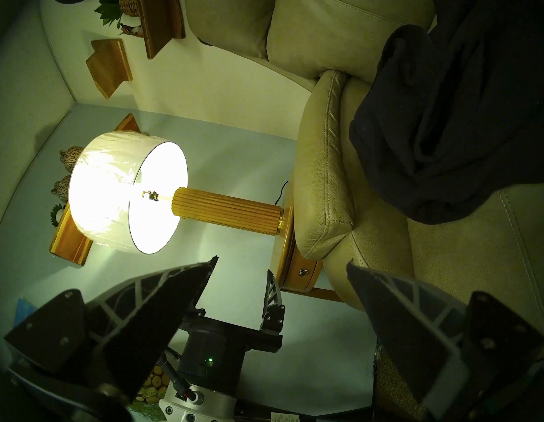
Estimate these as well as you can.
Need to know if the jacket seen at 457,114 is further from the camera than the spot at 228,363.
no
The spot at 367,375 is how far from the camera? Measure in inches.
That's 37.7 in.
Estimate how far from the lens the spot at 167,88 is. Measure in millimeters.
It's about 1336 mm away.
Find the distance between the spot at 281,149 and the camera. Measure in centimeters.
Looks like 150.7 cm.
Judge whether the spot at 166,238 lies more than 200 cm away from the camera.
no
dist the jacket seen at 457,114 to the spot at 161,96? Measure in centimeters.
~169.8 cm
